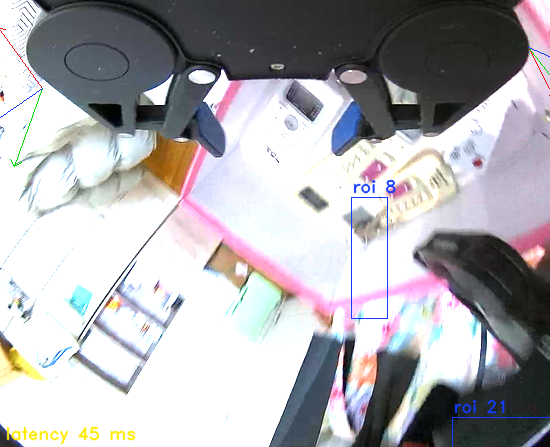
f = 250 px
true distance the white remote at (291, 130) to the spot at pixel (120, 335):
192.5 centimeters
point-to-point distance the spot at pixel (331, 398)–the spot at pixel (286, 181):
87.6 centimeters
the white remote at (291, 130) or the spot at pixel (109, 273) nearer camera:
the white remote at (291, 130)
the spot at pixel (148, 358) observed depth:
139.0 centimeters
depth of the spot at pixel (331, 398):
74.8 centimeters
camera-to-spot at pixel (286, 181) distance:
31.7 centimeters
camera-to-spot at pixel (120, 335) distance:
143.5 centimeters
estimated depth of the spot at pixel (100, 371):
115.1 centimeters
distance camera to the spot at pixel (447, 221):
19.6 centimeters
